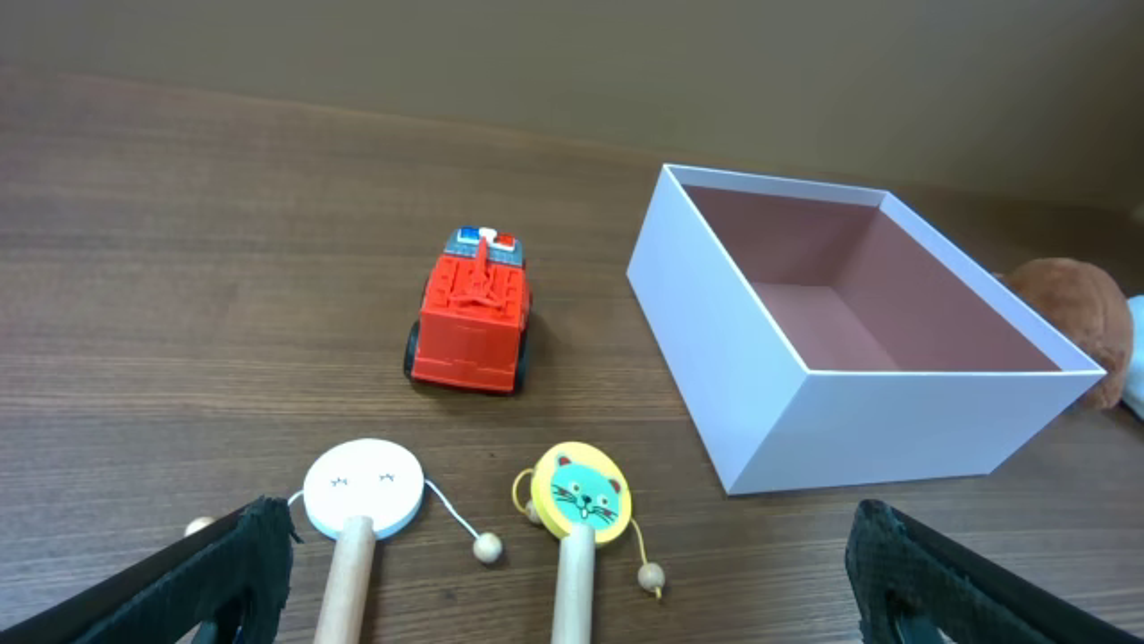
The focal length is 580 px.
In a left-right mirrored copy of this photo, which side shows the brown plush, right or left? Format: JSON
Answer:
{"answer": "left"}
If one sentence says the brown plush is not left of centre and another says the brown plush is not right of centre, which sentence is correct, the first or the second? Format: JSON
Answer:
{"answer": "the first"}
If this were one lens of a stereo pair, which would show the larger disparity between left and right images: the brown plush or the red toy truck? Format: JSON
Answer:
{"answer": "the red toy truck"}
